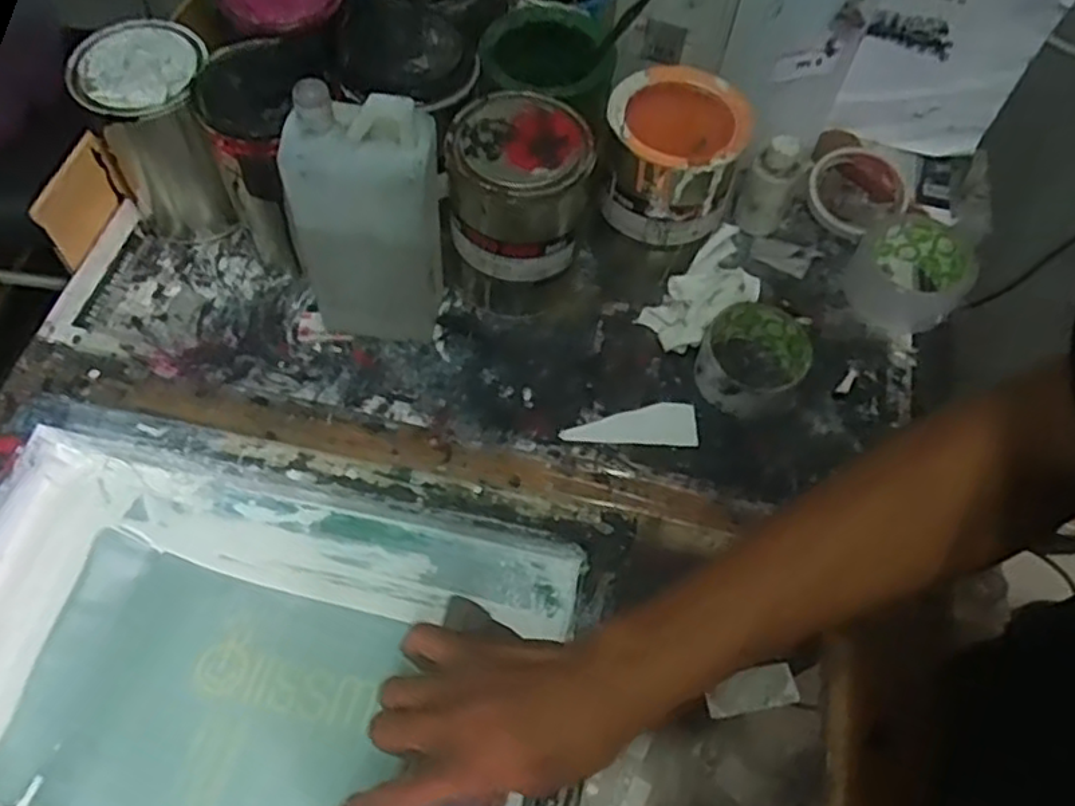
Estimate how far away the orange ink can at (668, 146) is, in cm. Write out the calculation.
Edge pixels: (677, 65), (677, 247)
Actual size: about 14.6 cm
Apparent size = 247 - 65 = 182 px
Focal length: about 790 px
Distance from the camera = focal length * actual size / apparent size = 790 * 14.6 / 182 = 63.4 cm
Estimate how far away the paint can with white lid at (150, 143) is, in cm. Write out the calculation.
Edge pixels: (127, 19), (166, 235)
Actual size: about 18.6 cm
Apparent size = sqrt((166 - 127)^2 + (235 - 19)^2) = 219 px
Distance from the camera = focal length * actual size / apparent size = 790 * 18.6 / 219 = 67.1 cm
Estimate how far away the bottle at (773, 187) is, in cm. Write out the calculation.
Edge pixels: (789, 136), (748, 235)
Actual size: about 9.2 cm
Apparent size = sqrt((789 - 748)^2 + (235 - 136)^2) = 107 px
Distance from the camera = focal length * actual size / apparent size = 790 * 9.2 / 107 = 67.9 cm
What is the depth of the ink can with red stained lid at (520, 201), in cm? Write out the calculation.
Edge pixels: (520, 90), (520, 311)
Actual size: about 17.8 cm
Apparent size = 311 - 90 = 221 px
Distance from the camera = focal length * actual size / apparent size = 790 * 17.8 / 221 = 63.6 cm
